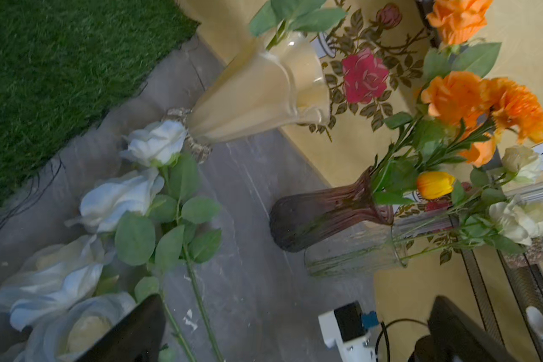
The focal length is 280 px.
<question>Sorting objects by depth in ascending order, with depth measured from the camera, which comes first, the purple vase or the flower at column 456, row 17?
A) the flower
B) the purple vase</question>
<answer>A</answer>
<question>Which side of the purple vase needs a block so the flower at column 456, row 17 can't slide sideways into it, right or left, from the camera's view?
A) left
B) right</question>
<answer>B</answer>
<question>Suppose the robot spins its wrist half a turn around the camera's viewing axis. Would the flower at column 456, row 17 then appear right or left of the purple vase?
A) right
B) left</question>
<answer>B</answer>
